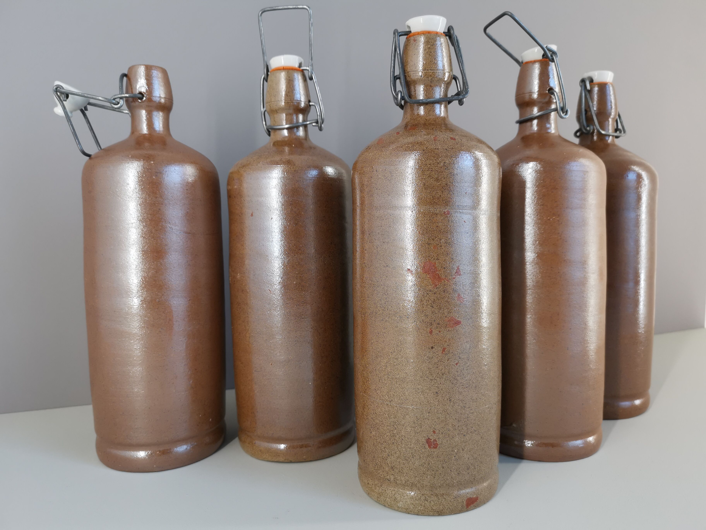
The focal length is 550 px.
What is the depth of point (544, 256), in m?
0.35
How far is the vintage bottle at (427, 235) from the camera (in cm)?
33.4
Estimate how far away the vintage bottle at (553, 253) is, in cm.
40.1
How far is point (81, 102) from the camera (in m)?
0.37
